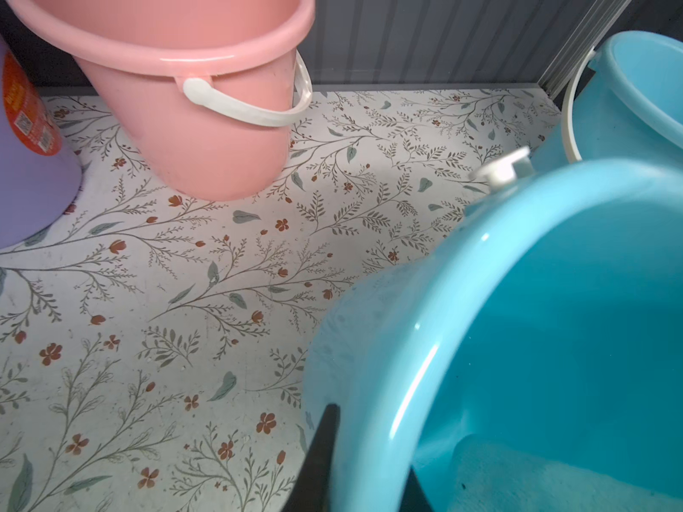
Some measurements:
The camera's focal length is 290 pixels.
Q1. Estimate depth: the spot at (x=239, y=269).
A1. 322mm

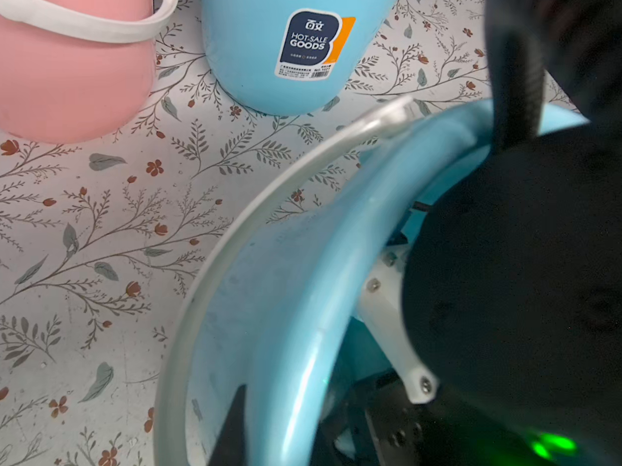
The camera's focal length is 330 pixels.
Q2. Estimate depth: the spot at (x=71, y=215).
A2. 265mm

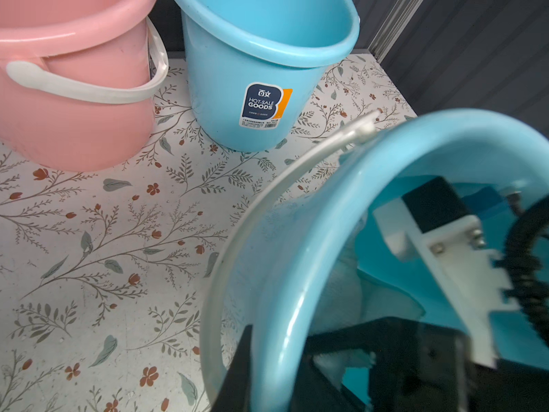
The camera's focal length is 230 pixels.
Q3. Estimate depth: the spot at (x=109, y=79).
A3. 192mm

